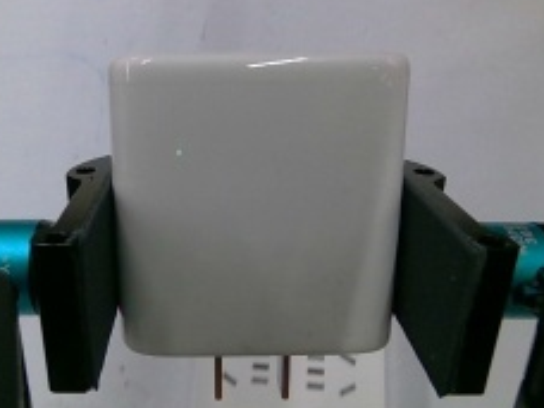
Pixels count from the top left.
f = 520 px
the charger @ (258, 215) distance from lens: 8.7 centimeters
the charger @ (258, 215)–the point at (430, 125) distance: 23.7 centimeters
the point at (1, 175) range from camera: 30.9 centimeters
